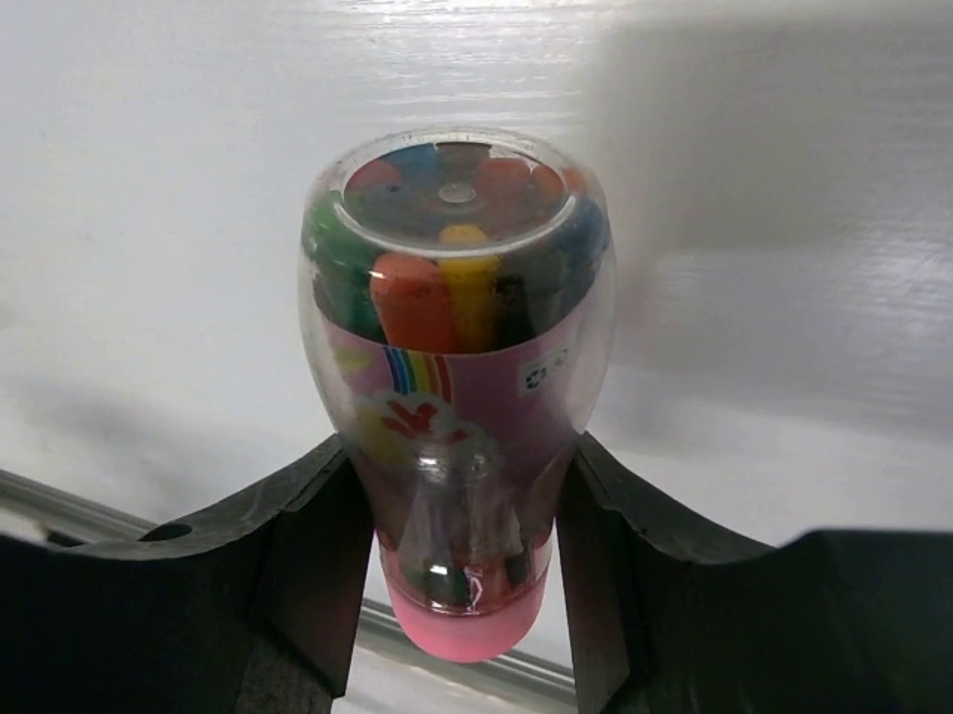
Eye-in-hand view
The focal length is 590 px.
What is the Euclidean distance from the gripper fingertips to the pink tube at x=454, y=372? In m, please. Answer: 0.060 meters.
